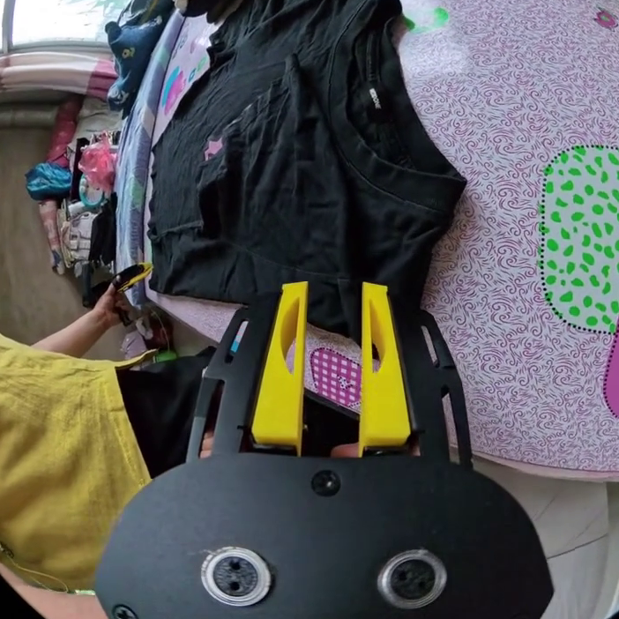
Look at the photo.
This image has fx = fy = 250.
pixel (478, 378) camera distance (cm) = 16.4
the t-shirt at (296, 159) camera distance (cm) = 22.0
pixel (187, 195) camera distance (cm) = 43.8
pixel (411, 240) camera distance (cm) = 16.3
pixel (476, 150) camera distance (cm) = 12.9
pixel (499, 255) camera distance (cm) = 13.8
depth order pixel (181, 197) vs pixel (241, 257) - farther = pixel (181, 197)
spatial distance the t-shirt at (296, 159) to pixel (478, 378) (cm) = 25.9
